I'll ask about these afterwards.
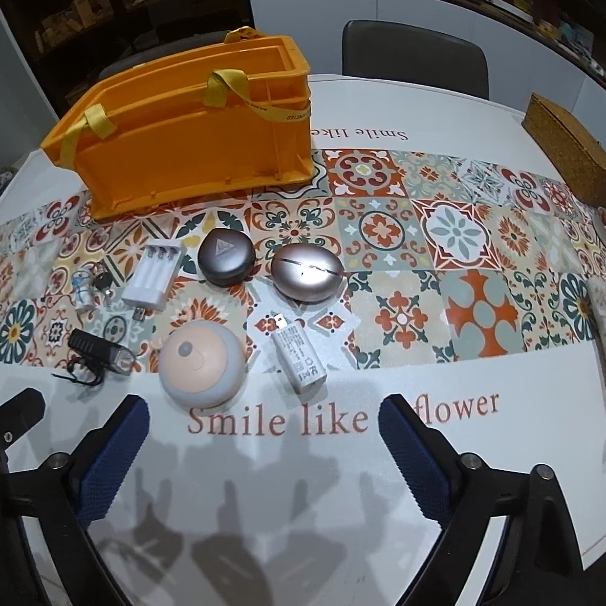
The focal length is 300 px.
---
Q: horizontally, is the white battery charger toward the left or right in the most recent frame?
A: left
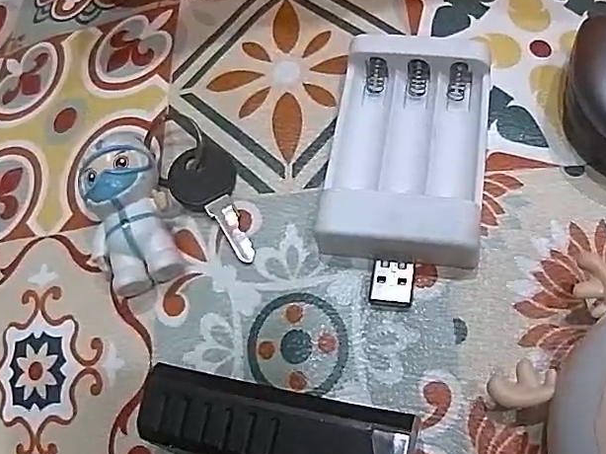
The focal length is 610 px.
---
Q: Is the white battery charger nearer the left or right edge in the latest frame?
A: right
